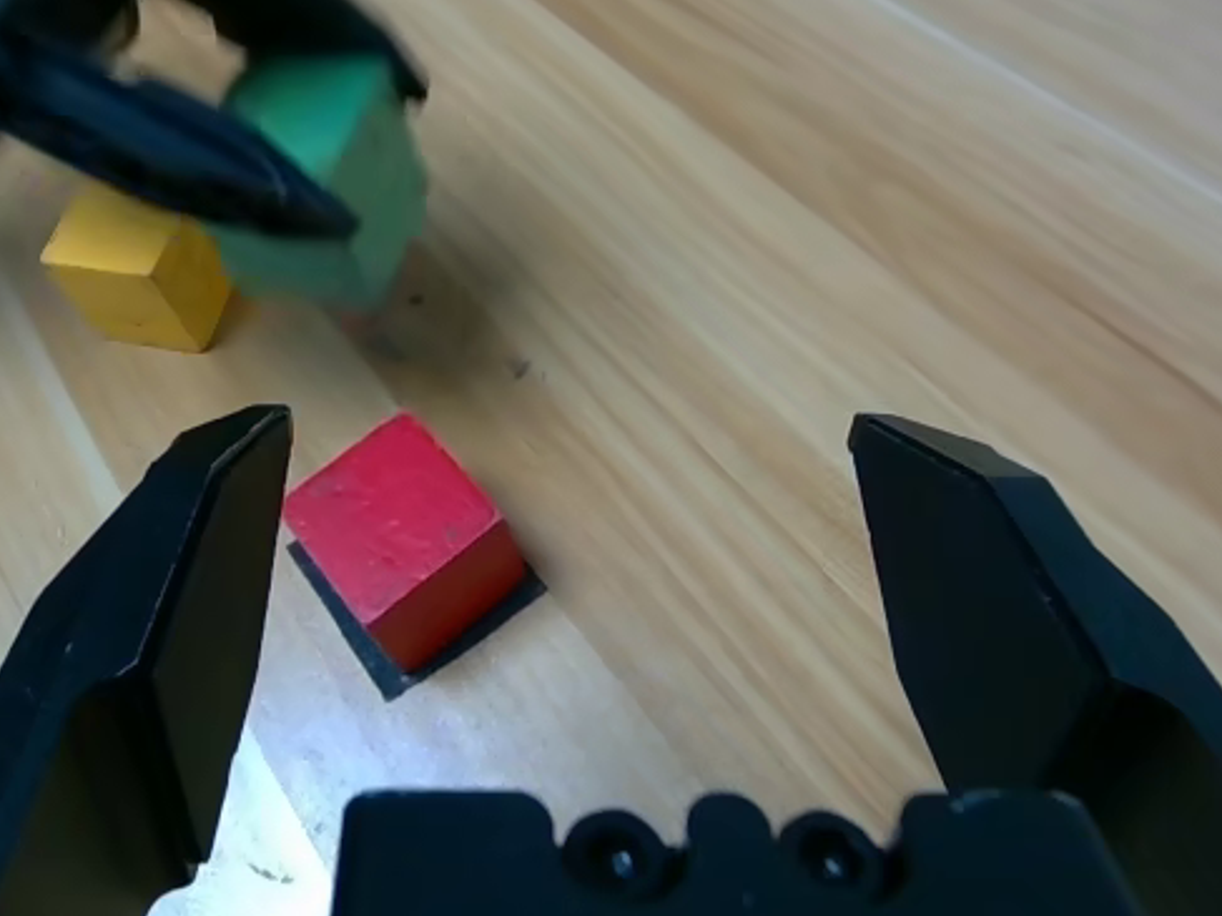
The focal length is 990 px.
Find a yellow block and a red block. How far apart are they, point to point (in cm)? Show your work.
Yellow block: pixel (139, 267), depth ≈ 27.9 cm
Red block: pixel (410, 538), depth ≈ 22.8 cm
Offset in the image plane ≈ 10.6 cm
Depth offset = 27.9 - 22.8 = 5.1 cm
Straight-line distance = sqrt(offset in the image plane^2 + depth offset^2) = sqrt(10.6^2 + 5.1^2) = 11.8 cm
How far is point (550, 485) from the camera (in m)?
0.270
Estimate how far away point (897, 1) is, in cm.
35.0
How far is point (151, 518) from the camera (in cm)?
9.6
